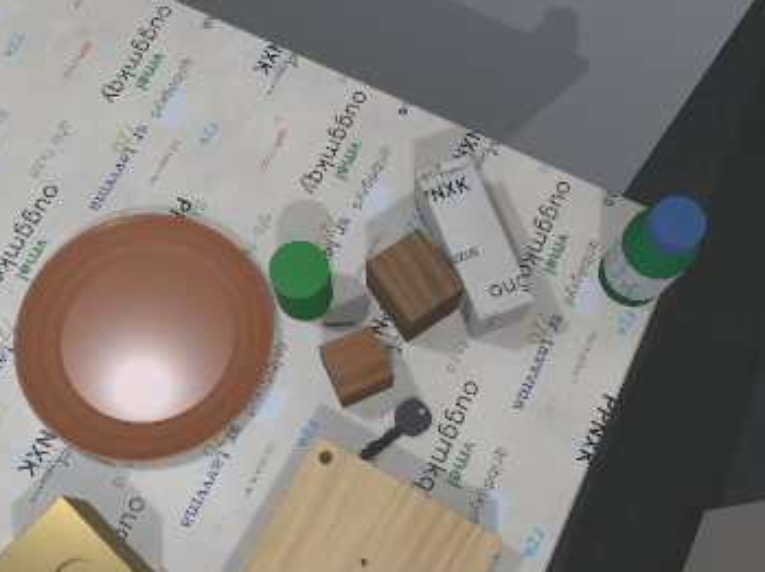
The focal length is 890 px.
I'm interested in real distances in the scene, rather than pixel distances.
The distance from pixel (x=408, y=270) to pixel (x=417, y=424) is 9.5 centimeters.
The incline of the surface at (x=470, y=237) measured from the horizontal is 0°.
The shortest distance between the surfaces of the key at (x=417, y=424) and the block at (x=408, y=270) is 3.6 centimeters.
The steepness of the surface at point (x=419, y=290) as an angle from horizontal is 0°.
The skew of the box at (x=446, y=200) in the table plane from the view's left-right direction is 69°.
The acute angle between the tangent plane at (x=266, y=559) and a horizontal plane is 0°.
